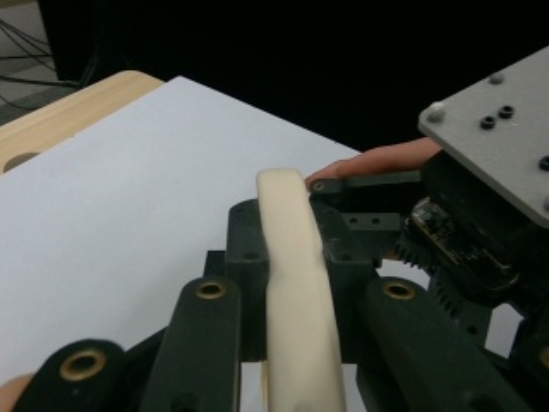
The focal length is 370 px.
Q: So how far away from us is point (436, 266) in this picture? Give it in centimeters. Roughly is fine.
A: about 17 centimeters
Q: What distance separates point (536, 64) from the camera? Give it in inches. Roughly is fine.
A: about 6 inches
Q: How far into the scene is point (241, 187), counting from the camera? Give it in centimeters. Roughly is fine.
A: about 39 centimeters
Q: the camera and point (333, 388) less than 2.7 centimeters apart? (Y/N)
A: N
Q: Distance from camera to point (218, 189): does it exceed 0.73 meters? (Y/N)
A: N
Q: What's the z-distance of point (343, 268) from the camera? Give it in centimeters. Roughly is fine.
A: about 8 centimeters
